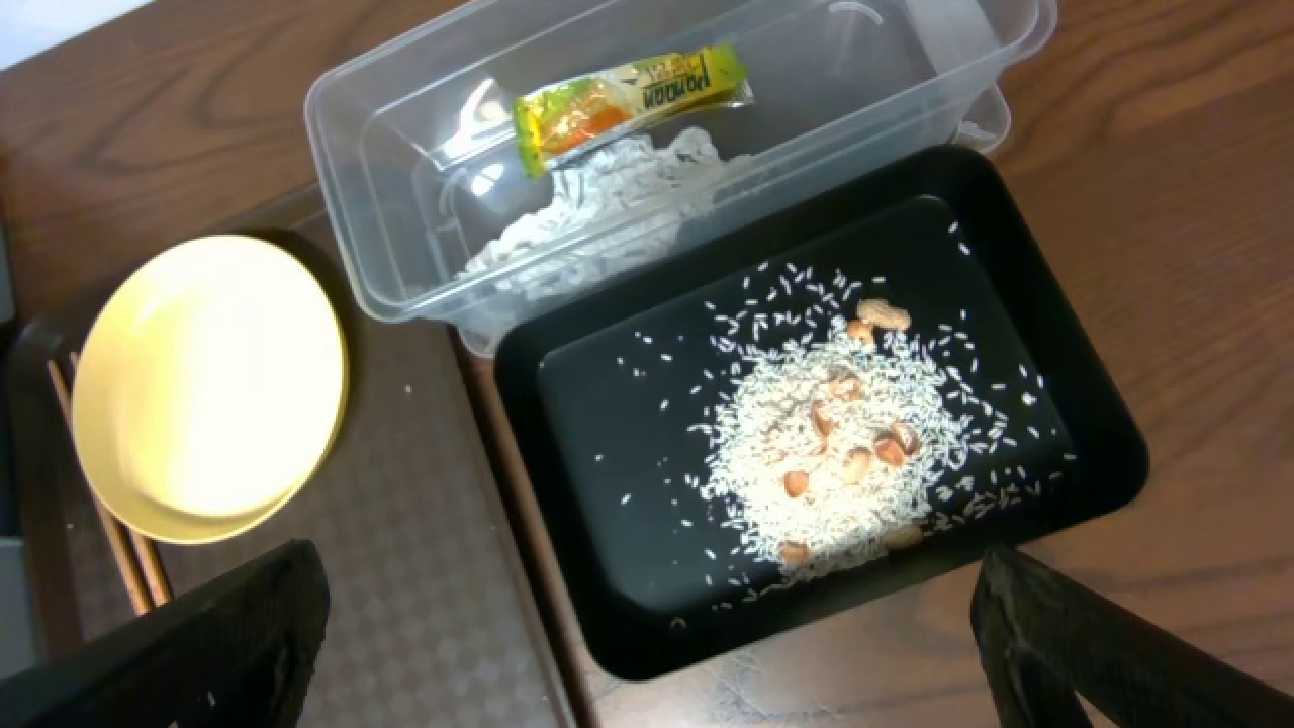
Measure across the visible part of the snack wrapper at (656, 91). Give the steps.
Actual size ≈ 13.3 cm
Opposite edges: (517, 139), (739, 63)
Apparent size = √((739 − 517)² + (139 − 63)²) = 235 px
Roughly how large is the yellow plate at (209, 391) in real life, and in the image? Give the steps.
Actual size ≈ 18.5 cm
Opposite edges: (99, 497), (315, 281)
Apparent size = √((315 − 99)² + (497 − 281)²) = 305 px
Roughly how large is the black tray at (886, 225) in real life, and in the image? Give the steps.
Actual size ≈ 27.6 cm
Opposite edges: (542, 507), (1071, 311)
Apparent size = √((1071 − 542)² + (507 − 311)²) = 564 px
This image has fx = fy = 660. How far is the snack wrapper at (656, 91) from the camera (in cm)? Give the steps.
Distance from the camera = focal length × actual size ÷ apparent size = 660 × 13.3 ÷ 235 = 37.4 cm
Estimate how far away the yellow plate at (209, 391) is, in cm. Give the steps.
Distance from the camera = focal length × actual size ÷ apparent size = 660 × 18.5 ÷ 305 = 40.0 cm
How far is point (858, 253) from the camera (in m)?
0.359
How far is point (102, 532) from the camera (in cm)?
40.8
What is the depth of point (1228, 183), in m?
0.337
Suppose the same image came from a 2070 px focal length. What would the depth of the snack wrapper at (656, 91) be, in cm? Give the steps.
Distance from the camera = focal length × actual size ÷ apparent size = 2070 × 13.3 ÷ 235 = 117.2 cm
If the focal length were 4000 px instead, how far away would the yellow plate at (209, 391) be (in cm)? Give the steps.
Distance from the camera = focal length × actual size ÷ apparent size = 4000 × 18.5 ÷ 305 = 242.6 cm
